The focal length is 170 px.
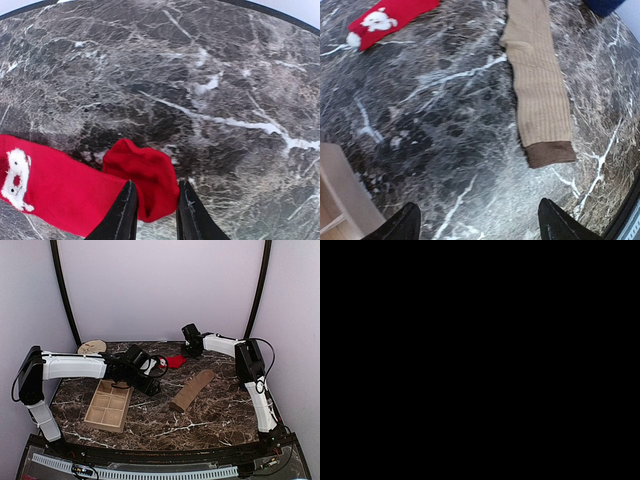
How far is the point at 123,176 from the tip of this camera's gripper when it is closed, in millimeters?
47

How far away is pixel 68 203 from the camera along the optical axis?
0.399ft

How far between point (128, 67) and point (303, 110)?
0.584 feet

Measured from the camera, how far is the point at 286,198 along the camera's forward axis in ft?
0.397

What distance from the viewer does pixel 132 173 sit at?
0.118m

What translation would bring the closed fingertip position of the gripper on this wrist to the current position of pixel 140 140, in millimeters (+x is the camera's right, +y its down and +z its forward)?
(-13, -15, 53)

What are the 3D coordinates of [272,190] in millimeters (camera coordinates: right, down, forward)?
(108, 65, 123)

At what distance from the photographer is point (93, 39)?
146 mm

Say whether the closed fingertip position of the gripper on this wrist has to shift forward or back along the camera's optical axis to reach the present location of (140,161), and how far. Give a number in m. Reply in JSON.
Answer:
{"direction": "forward", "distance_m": 0.038}

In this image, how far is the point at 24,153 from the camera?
0.130m

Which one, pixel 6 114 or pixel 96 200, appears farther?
pixel 6 114

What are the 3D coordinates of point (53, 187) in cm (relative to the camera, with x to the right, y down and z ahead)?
(-8.8, 5.9, 12.4)

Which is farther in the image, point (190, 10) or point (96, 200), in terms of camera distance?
point (190, 10)

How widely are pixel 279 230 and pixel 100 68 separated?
9.35 inches

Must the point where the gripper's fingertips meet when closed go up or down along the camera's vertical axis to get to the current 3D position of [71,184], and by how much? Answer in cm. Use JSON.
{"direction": "down", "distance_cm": 2.3}

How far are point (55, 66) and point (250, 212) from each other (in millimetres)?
230

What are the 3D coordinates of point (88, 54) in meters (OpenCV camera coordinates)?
(-0.062, -0.062, 0.144)

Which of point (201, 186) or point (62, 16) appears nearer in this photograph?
point (201, 186)

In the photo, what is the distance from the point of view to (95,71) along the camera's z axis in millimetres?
142

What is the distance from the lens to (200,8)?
0.478ft

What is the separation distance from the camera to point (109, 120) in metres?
0.136

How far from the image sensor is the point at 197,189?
0.417ft

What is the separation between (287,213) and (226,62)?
16.2 cm

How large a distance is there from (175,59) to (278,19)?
0.147m

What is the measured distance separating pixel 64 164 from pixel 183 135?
0.329 feet
